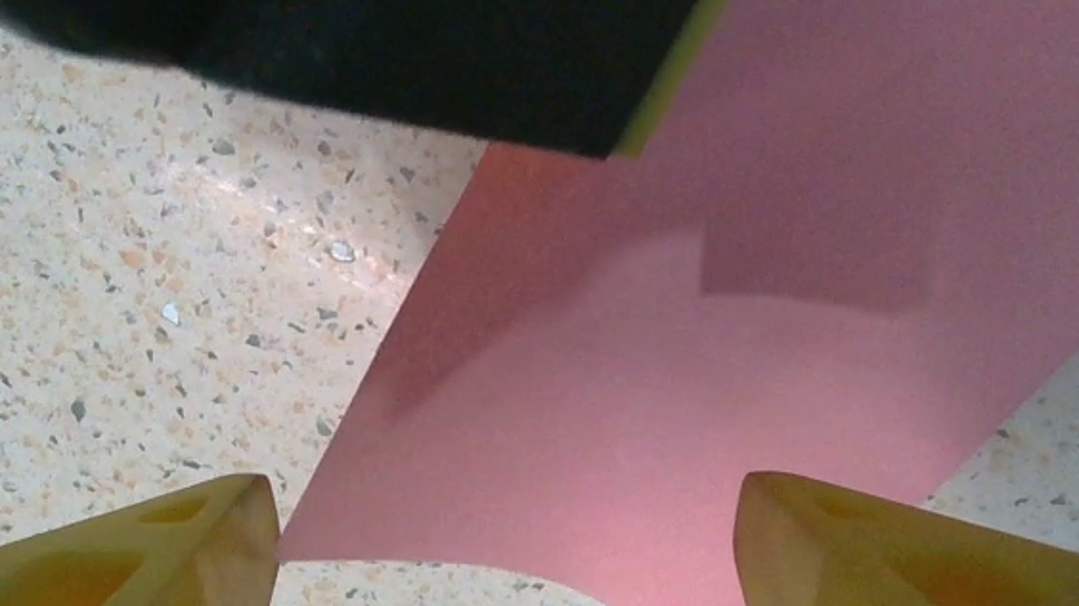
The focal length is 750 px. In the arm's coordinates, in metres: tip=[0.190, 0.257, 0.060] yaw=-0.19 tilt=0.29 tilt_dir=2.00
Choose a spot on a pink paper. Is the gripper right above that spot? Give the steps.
Pink paper: pixel (842, 264)
Going straight down, the gripper lands at: (552, 357)
Gap right in the image ≈ 0.050 m
Gap up in the image ≈ 0.021 m
Image right, in the arm's axes = (cos(yaw), sin(yaw)) = (cos(-0.19), sin(-0.19)) = (0.982, -0.189)
Image up, in the arm's axes = (-sin(yaw), cos(yaw)) = (0.189, 0.982)
Move = gap right × image right + gap up × image up = 0.050 × (0.982, -0.189) + 0.021 × (0.189, 0.982) = (0.053, 0.011) m
Goal = tip + move = (0.190, 0.257) + (0.053, 0.011) = (0.243, 0.268) m
Length of the move = √(0.053² + 0.011²) = 0.054 m
Lined up (within 0.02 m)? 0.054 ≥ 0.02, so no
